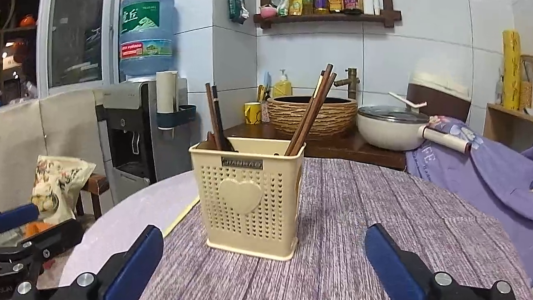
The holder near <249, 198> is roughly 13.3 cm across.
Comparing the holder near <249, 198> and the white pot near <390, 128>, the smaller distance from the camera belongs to the holder.
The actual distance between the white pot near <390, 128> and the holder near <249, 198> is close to 63.5 cm.
